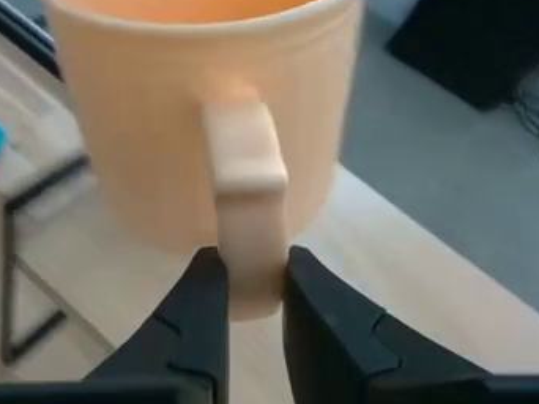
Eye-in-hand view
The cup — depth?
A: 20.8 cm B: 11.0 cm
B
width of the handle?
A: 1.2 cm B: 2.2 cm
A
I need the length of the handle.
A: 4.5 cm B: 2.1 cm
A
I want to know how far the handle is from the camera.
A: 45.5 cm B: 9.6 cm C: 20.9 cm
B
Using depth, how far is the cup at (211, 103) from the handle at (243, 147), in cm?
1.9 cm.
